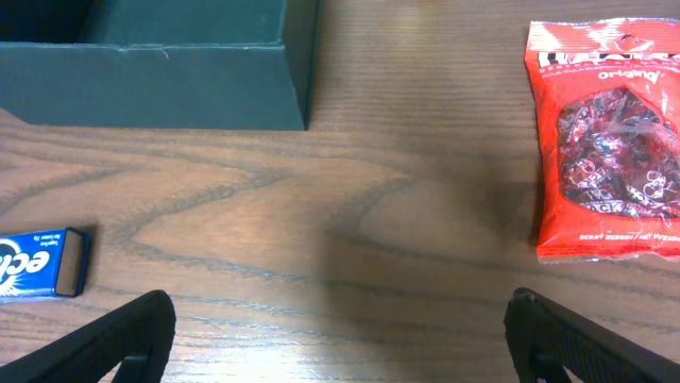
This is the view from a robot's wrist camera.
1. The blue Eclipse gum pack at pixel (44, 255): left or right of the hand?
left
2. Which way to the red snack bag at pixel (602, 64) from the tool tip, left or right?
right
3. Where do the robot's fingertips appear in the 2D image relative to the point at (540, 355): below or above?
above
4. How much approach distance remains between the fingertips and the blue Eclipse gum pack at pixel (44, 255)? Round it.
8 centimeters
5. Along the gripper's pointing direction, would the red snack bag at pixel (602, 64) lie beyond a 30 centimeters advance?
no
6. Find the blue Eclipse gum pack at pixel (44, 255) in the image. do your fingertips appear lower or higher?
lower
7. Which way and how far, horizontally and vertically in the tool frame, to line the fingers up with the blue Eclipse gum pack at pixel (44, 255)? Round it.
left by 16 centimeters, down by 4 centimeters
